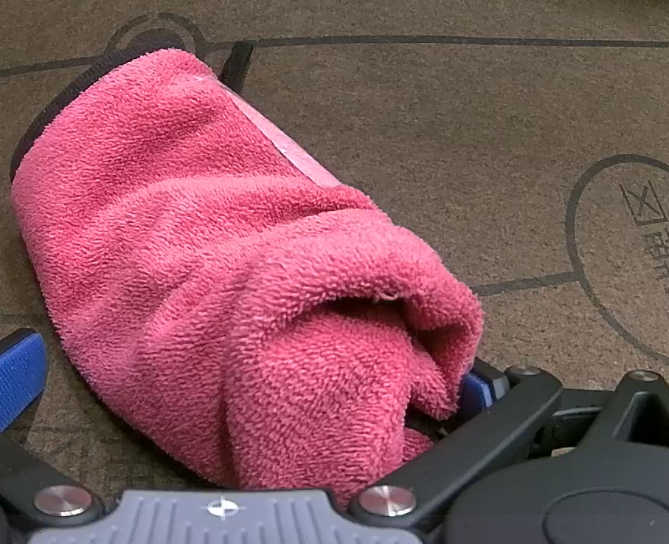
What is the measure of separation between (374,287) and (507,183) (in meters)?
0.12

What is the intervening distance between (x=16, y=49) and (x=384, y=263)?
217 mm

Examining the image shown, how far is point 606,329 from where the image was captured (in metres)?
0.17

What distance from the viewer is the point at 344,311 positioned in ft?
0.33

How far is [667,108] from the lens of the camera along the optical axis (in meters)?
0.23

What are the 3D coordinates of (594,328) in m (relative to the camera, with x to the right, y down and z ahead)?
(0.088, 0.020, 0.169)

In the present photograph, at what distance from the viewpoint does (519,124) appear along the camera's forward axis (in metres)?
0.21

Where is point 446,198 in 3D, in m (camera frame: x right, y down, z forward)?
(0.040, -0.025, 0.192)

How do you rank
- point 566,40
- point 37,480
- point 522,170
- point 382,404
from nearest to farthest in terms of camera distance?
point 37,480
point 382,404
point 522,170
point 566,40

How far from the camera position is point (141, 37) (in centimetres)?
21.7

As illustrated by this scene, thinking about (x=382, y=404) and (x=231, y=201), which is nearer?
(x=382, y=404)

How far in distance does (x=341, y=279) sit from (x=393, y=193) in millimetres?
100

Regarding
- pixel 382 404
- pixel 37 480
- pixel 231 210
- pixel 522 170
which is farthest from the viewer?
pixel 522 170

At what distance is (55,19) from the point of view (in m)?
0.22

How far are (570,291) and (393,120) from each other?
3.63 inches

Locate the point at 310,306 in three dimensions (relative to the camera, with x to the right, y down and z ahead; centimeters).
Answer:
(-0.4, 0.6, 9.6)

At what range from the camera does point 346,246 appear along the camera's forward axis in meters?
0.10

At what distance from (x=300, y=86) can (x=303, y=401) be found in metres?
0.15

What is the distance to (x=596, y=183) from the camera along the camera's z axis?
20.6 cm

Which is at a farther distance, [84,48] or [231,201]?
[84,48]

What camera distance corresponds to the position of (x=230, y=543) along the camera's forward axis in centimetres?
5.3

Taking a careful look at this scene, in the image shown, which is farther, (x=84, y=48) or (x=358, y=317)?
(x=84, y=48)
